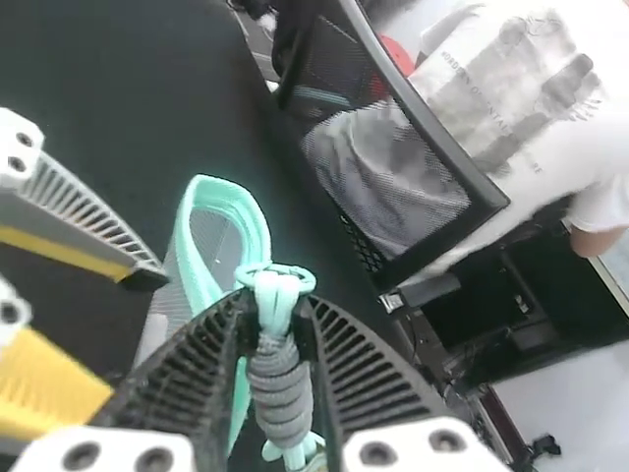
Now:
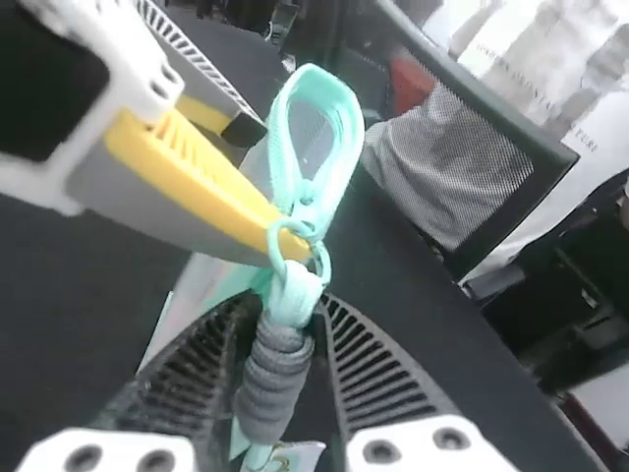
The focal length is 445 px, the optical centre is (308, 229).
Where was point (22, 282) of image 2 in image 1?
out of view
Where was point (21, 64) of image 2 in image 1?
out of view
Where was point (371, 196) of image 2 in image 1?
[319, 202]
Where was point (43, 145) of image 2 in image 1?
out of view
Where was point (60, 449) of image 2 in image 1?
on the gripper
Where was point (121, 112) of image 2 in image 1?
out of view
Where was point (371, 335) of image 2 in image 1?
on the gripper
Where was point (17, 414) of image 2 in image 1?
out of view
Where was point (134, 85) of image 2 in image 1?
out of view
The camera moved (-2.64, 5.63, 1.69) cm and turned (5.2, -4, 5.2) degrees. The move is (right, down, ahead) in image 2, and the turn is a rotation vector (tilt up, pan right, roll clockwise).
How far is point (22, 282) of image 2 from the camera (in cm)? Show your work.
In image 1: out of view, so can't triangulate
Estimated depth ≈ 29.2 cm
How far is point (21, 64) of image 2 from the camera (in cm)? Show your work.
In image 1: out of view, so can't triangulate
Estimated depth ≈ 8.3 cm
